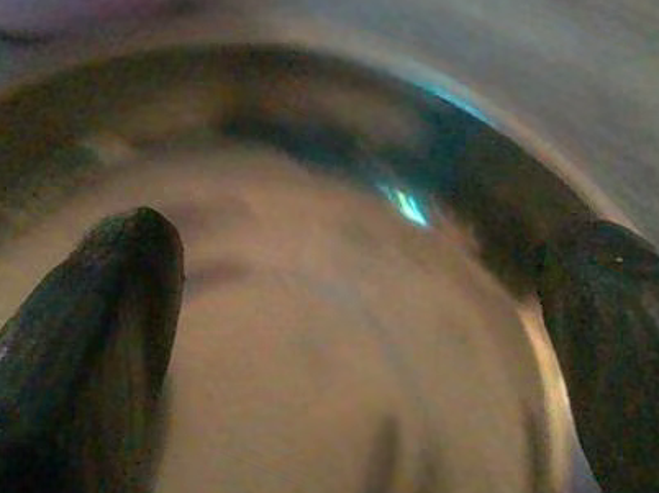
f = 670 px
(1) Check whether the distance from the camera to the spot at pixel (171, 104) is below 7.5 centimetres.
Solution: no
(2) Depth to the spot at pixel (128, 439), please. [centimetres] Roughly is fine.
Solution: 8
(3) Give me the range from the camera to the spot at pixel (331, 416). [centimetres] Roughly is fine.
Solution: 14
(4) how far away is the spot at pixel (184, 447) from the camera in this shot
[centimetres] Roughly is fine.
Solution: 13
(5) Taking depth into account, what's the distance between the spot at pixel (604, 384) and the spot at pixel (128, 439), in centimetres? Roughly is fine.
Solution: 6
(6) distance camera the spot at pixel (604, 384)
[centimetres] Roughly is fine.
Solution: 8
